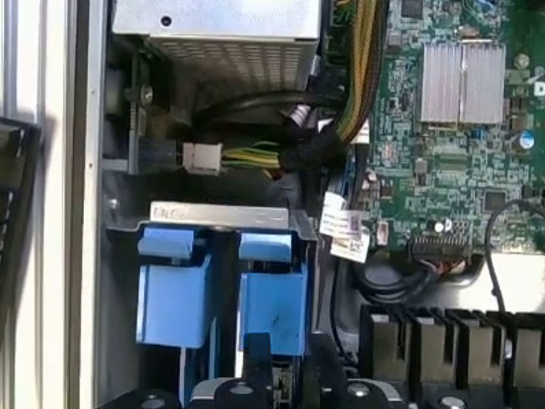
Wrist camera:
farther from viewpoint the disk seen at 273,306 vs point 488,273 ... point 488,273
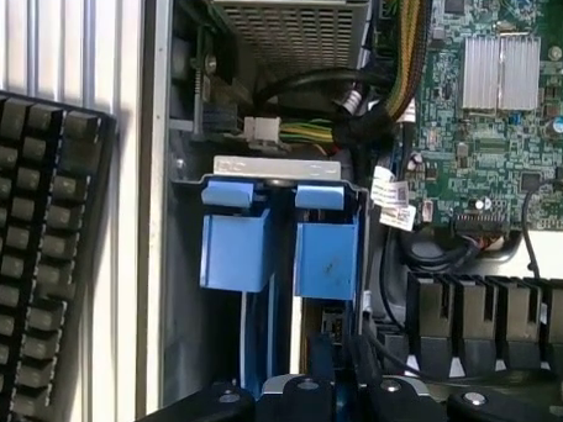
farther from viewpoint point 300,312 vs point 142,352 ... point 142,352
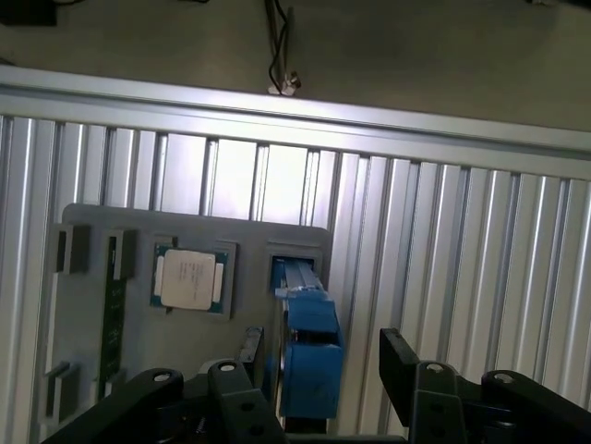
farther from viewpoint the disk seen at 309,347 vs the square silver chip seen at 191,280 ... the square silver chip
